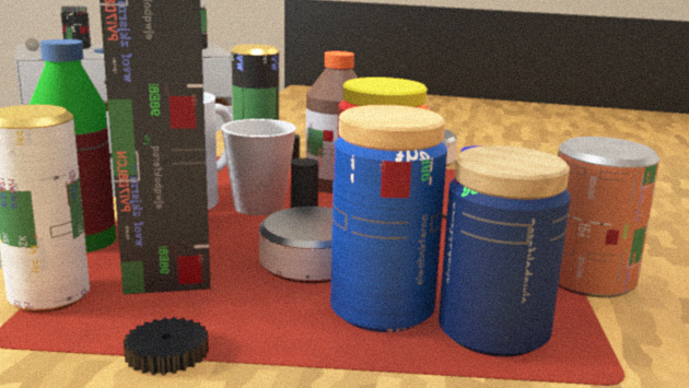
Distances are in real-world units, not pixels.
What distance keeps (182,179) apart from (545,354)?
0.895ft

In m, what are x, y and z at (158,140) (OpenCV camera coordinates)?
(-0.126, -0.036, 0.500)

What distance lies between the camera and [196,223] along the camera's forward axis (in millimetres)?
524

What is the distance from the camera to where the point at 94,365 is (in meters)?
0.445

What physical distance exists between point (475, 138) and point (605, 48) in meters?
0.372

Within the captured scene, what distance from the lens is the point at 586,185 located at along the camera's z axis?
51.9 cm

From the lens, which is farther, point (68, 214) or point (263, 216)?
point (263, 216)

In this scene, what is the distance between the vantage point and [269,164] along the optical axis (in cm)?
67.1

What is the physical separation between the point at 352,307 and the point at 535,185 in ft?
0.484

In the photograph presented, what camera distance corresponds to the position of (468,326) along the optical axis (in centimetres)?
45.6

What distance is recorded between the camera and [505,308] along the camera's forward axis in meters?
0.443

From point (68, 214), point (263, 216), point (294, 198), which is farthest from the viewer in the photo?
point (263, 216)

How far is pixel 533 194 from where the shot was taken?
422 millimetres

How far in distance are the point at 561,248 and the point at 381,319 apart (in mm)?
126

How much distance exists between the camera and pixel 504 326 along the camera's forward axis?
44.6 centimetres

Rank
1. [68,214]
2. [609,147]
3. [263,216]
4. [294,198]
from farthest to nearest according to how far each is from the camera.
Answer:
[263,216] → [294,198] → [609,147] → [68,214]

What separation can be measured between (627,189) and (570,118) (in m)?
0.671

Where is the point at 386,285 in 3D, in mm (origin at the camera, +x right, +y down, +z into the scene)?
(27, 60, 469)

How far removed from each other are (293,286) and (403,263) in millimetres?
116

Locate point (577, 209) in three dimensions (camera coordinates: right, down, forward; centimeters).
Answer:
(17.3, 1.1, 52.8)

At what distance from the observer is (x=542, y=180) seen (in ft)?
1.380
